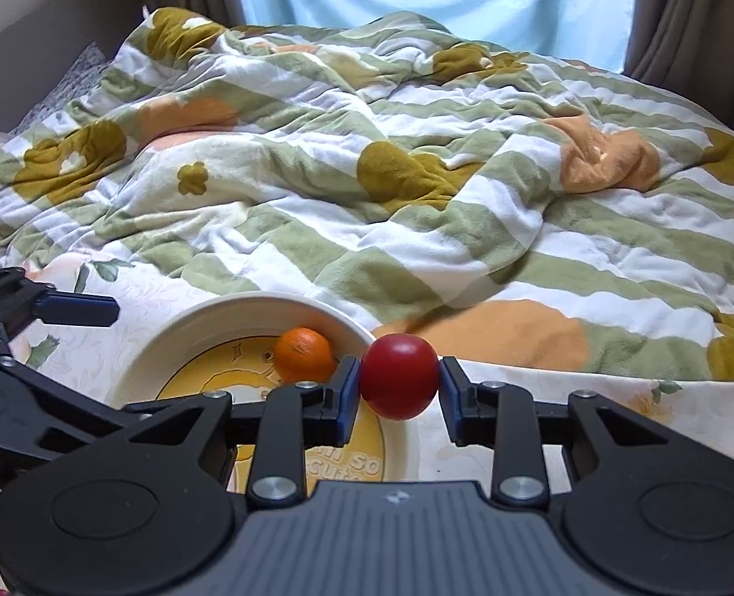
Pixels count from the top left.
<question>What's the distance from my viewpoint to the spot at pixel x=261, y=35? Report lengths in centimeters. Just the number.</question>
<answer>99.7</answer>
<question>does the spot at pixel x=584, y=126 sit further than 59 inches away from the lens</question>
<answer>no</answer>
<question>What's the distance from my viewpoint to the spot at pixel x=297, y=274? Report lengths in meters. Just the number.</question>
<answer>0.529</answer>
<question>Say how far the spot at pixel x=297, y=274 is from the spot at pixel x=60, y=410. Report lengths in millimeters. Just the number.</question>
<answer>423</answer>
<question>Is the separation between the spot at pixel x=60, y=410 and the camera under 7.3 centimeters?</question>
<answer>no</answer>
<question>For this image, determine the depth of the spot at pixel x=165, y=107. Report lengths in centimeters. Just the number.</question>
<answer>73.5</answer>
